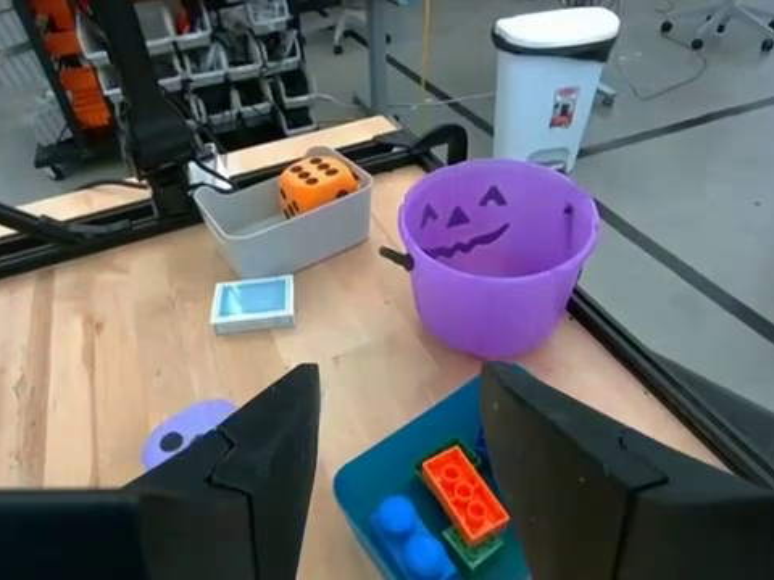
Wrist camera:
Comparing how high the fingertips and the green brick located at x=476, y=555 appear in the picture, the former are higher.
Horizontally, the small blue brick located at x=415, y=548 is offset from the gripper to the right.
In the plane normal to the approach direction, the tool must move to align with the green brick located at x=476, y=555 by 8.0 centimeters right and 24.8 centimeters down.
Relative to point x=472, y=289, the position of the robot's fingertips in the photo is lower.
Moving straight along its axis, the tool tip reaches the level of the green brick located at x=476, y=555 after 18.3 centimeters.
